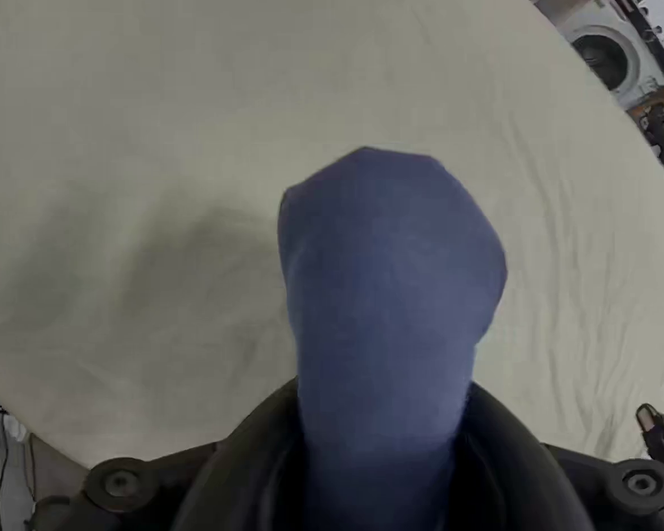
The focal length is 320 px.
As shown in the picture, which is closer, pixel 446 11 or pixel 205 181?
pixel 205 181

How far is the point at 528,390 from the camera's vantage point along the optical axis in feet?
1.000

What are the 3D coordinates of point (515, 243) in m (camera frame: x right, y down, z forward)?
(0.196, -0.019, 0.306)

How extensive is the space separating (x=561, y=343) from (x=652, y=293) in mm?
475

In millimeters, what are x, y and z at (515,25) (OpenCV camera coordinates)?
(355, -473, 440)

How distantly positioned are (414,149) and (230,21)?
211 mm

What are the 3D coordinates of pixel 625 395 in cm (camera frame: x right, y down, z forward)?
(51.1, 26.7, 39.1)

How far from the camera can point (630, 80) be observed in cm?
88.1

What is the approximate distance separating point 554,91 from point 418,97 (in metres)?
0.396

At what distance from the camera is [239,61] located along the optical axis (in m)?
0.227

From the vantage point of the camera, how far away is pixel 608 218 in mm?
433

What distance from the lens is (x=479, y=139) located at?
30.9 centimetres

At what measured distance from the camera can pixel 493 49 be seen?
37.0cm

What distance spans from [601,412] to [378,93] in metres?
0.557

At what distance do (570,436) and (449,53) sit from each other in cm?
55.2

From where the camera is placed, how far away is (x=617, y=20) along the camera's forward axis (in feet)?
2.231

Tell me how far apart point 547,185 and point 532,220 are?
8.0cm

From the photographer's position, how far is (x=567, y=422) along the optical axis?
33.2cm

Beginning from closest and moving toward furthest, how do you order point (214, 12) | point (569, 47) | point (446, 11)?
point (214, 12)
point (446, 11)
point (569, 47)

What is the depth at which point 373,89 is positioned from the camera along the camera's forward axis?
0.862 feet

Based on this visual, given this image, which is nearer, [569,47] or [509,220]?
[509,220]

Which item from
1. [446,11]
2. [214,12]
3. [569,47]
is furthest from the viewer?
[569,47]

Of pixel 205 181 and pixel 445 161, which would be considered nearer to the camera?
pixel 205 181
